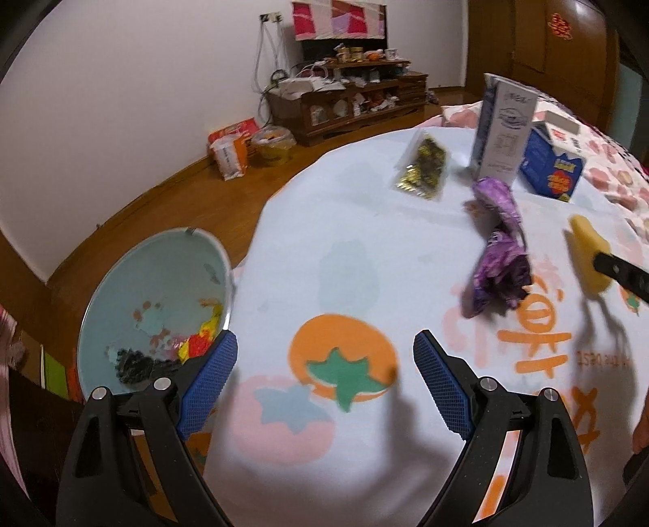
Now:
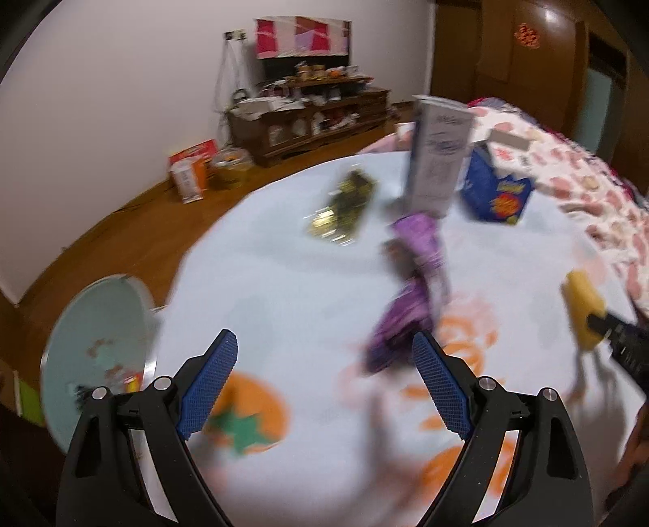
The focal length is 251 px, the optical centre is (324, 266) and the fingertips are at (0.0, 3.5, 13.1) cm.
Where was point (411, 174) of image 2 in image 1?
[479, 146]
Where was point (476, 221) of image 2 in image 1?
[536, 194]
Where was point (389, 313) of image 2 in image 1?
[483, 260]
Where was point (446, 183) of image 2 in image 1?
[513, 155]
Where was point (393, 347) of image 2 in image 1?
[492, 289]
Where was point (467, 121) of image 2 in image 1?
[530, 100]
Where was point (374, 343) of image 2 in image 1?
[472, 288]
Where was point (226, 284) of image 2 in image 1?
[320, 230]
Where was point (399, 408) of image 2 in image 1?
[497, 349]
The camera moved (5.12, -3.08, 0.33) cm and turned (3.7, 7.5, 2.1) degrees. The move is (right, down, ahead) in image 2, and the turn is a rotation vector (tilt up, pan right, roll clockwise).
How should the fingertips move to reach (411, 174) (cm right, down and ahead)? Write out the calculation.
In image 1: (479, 146)
Lens distortion: too large to triangulate
Depth by eye ≈ 24.1 cm
Right of the camera ≈ 9.2 cm
Down from the camera ≈ -9.7 cm
Offset = (right, down, depth) - fingertips = (9.2, -9.7, 24.1) - (0.0, 3.5, 13.1) = (9.2, -13.2, 11.0) cm
Would closing now pinch that exact spot? no
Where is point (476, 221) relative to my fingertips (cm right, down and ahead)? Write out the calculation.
In image 1: (536, 194)
Lens distortion: too large to triangulate
Depth by eye ≈ 26.3 cm
Right of the camera ≈ 18.6 cm
Down from the camera ≈ -5.6 cm
Offset = (right, down, depth) - fingertips = (18.6, -5.6, 26.3) - (0.0, 3.5, 13.1) = (18.6, -9.1, 13.2) cm
Would closing now pinch that exact spot? no
